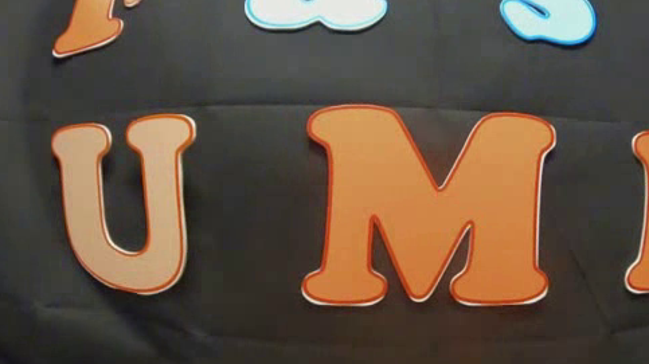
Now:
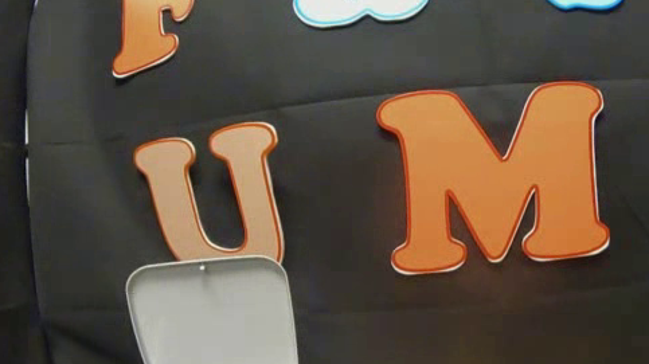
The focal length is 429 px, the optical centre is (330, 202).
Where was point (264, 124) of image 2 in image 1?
[184, 117]
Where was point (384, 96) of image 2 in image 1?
[320, 105]
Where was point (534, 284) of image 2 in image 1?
[458, 330]
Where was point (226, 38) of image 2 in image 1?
[171, 28]
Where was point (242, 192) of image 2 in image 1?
[151, 190]
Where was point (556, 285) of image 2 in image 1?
[483, 334]
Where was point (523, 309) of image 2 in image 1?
[443, 357]
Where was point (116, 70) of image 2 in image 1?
[57, 48]
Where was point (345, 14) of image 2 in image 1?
[296, 18]
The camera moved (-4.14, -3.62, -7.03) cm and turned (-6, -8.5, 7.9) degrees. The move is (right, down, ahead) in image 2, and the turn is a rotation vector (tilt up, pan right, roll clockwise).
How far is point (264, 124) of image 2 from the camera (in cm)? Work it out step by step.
Match in image 1: (184, 117)
Lens distortion: too large to triangulate
Depth ≈ 75.5 cm
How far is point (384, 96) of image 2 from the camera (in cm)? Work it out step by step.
Match in image 1: (320, 105)
Lens distortion: too large to triangulate
Depth ≈ 69.8 cm
